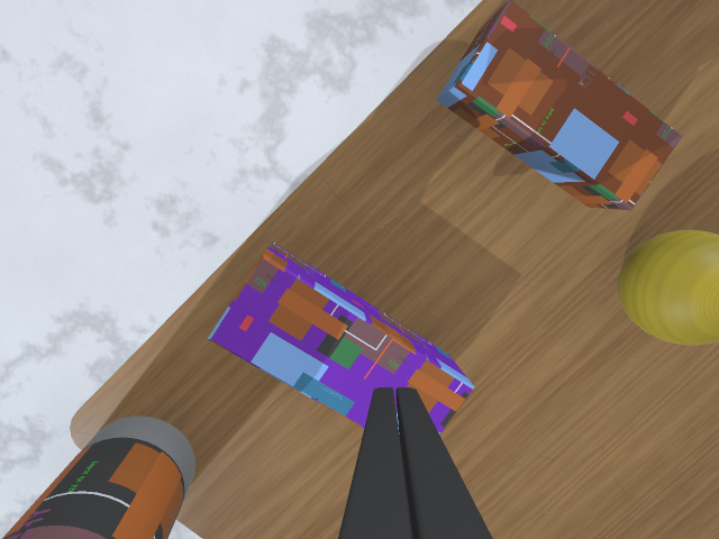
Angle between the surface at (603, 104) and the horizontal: 0 deg
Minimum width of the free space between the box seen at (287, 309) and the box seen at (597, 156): 7.8 centimeters
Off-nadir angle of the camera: 12 deg
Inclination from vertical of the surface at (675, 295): 40 deg
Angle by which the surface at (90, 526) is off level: 90 deg
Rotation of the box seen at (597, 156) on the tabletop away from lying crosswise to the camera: 32 deg
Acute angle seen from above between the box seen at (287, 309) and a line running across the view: 34 deg
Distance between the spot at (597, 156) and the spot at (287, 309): 11.4 centimeters
